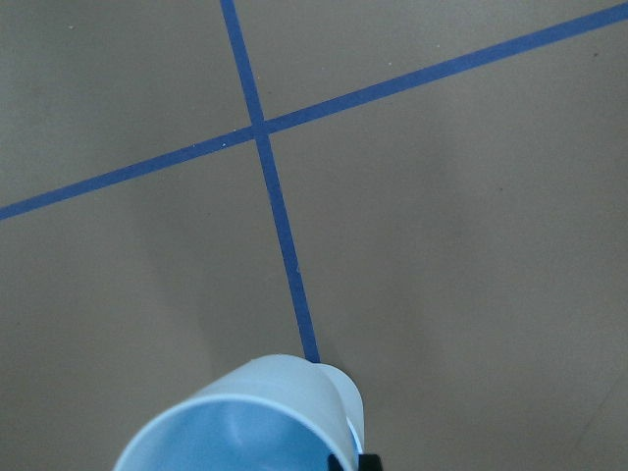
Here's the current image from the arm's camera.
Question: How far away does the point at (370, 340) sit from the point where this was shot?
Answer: 0.299 meters

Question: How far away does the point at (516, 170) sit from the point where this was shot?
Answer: 0.281 meters

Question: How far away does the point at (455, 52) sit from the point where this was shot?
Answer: 0.292 meters

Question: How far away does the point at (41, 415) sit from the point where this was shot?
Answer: 0.355 meters

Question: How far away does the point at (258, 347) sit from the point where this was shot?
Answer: 0.316 meters

